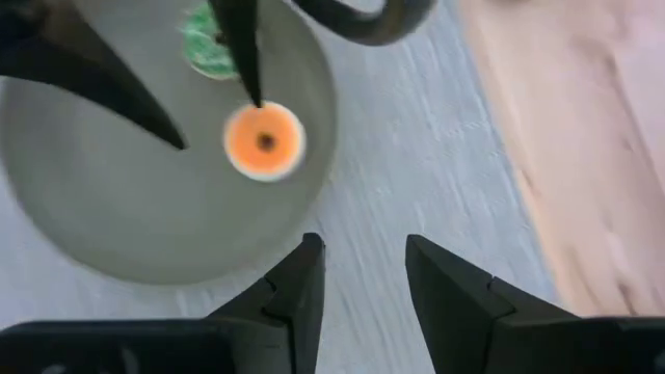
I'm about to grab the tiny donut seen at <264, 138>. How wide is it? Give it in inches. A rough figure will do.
2 inches
